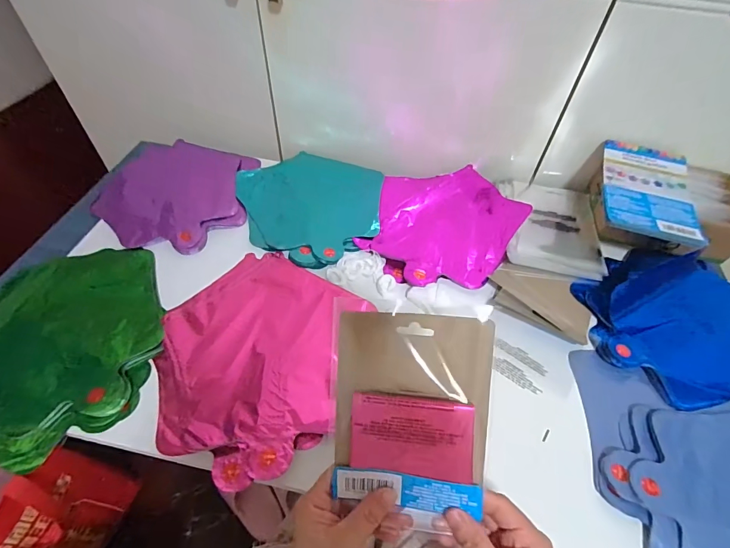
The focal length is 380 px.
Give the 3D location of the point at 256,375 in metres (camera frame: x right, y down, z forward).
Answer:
(-0.116, 0.109, 0.412)

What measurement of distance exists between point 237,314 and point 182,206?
227 millimetres

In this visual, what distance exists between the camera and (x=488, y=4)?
51.2cm

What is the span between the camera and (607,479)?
14.59 inches

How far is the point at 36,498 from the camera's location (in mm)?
706

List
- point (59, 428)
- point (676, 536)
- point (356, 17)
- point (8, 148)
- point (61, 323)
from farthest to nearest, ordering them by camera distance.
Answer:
point (8, 148) → point (356, 17) → point (61, 323) → point (59, 428) → point (676, 536)

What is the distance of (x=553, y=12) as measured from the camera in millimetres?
506

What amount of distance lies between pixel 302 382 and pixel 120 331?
23.6 cm

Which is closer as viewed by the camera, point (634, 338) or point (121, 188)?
point (634, 338)

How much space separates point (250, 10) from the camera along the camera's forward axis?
58.4 centimetres

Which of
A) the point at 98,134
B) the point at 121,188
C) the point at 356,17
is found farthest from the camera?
the point at 98,134

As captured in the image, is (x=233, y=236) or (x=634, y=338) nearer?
(x=634, y=338)

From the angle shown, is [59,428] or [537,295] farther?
[537,295]

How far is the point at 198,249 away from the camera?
21.09 inches

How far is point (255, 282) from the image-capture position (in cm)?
50.3

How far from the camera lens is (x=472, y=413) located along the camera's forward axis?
0.272 m

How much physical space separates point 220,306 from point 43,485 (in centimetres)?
60.3

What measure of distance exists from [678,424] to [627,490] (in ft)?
0.342

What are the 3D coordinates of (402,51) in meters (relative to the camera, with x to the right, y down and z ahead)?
(0.057, -0.334, 0.576)

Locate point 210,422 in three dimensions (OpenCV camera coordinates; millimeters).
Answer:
(-156, 150, 385)

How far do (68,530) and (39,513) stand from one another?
0.422ft

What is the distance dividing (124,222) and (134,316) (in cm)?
17.8

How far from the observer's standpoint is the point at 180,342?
1.422ft
